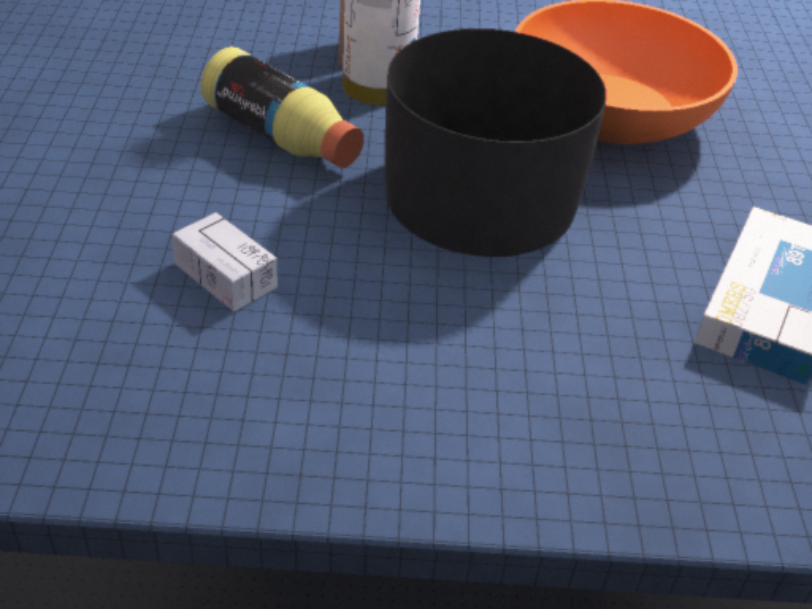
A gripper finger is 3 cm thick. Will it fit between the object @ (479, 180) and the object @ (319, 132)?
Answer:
No.
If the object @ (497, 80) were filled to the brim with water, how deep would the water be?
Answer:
9 cm.
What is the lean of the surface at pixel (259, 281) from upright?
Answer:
0°.
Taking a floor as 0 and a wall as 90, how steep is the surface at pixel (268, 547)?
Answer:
90°.
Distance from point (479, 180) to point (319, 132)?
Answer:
14 cm.
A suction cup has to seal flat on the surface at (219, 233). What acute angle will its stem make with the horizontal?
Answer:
90°.
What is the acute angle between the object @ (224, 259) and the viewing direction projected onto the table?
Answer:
49°.
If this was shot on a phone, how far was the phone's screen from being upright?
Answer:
42°.
